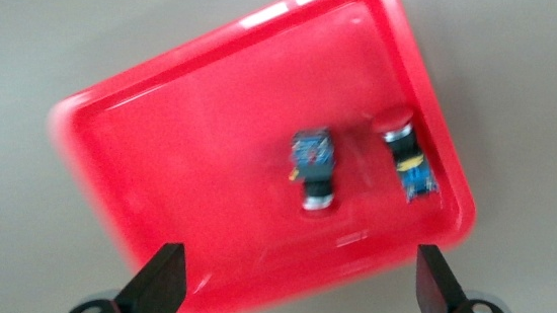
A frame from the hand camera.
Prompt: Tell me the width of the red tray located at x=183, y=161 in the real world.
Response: 32.6 cm

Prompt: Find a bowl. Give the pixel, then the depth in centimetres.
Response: not visible

